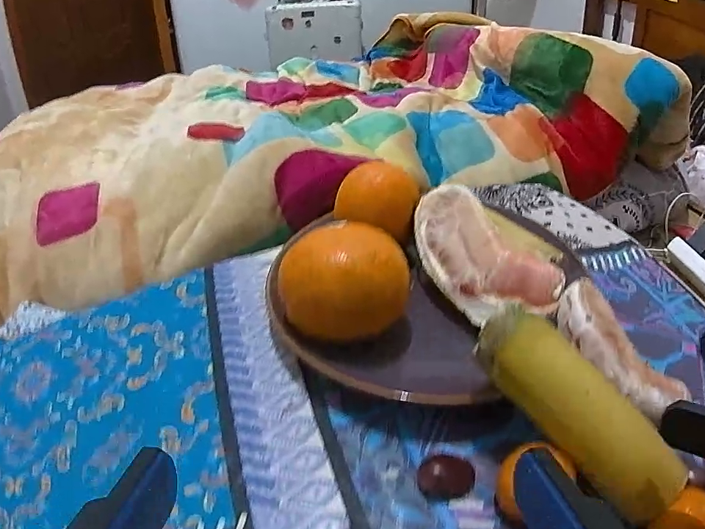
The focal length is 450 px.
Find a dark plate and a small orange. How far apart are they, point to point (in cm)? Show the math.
Dark plate: at (424, 363), depth ~ 22.6 cm
Small orange: at (379, 194), depth ~ 26.4 cm
Offset across the image ~ 10.0 cm
Depth offset = 26.4 - 22.6 = 3.8 cm
Total distance = sqrt(offset across the image**2 + depth offset**2) = sqrt(10.0**2 + 3.8**2) = 10.7 cm
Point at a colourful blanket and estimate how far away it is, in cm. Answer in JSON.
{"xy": [109, 191], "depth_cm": 47.3}
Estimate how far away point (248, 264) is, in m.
0.32
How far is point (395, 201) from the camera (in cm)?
26.6
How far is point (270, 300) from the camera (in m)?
0.25
